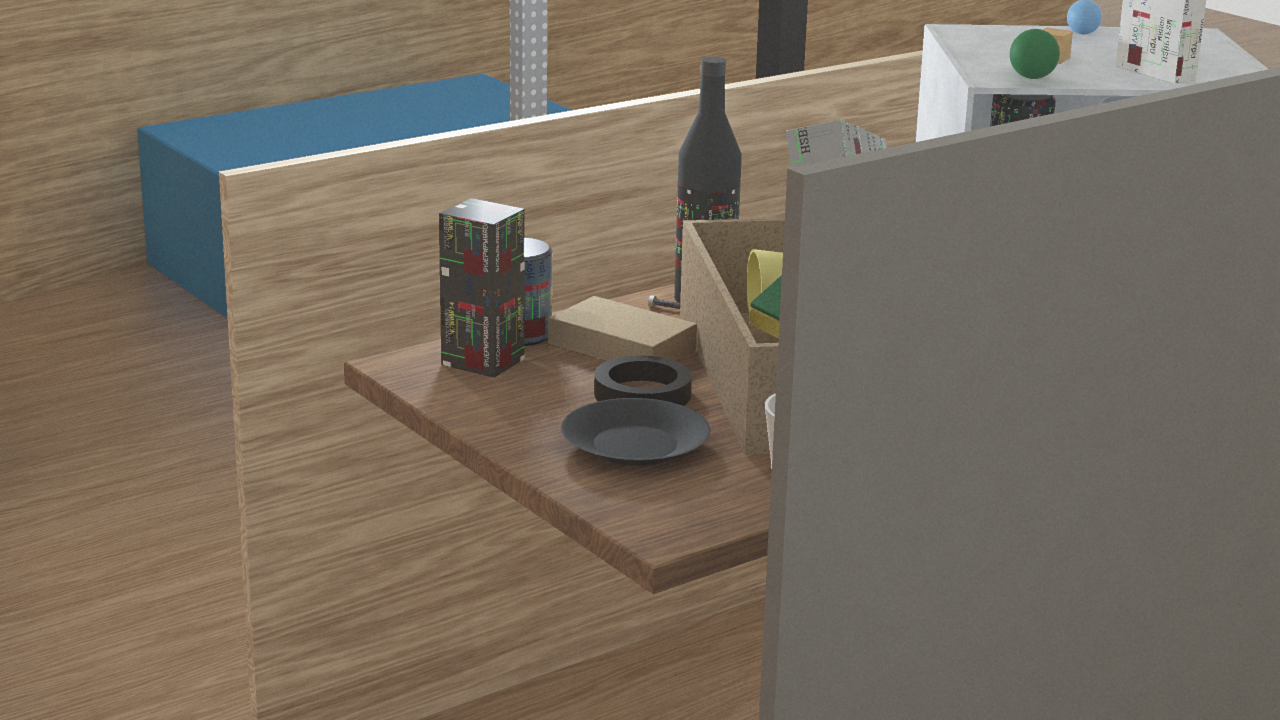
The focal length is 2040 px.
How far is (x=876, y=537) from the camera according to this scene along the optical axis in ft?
5.753

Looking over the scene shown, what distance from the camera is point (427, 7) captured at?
16.398 ft

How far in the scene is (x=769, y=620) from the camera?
1.725 m

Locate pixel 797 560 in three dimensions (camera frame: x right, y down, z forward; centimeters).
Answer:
(13.2, 16.7, 170.2)

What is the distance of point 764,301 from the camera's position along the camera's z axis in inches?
86.06

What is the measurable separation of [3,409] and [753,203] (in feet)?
5.464

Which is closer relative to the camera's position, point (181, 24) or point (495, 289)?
point (495, 289)

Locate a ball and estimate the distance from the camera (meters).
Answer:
[1084,16], 2.517 meters

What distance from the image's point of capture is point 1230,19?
281.79 inches

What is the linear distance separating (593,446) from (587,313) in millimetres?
305

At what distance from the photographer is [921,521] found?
1.783 m

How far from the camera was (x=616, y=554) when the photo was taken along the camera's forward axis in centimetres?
192.1

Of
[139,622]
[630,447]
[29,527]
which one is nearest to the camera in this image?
[630,447]

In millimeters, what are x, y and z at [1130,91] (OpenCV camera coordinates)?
(553, -303, 2300)

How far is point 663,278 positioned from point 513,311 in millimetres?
653

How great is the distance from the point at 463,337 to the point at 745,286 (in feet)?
1.234

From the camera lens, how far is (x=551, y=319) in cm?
235.5

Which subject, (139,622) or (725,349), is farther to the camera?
(139,622)
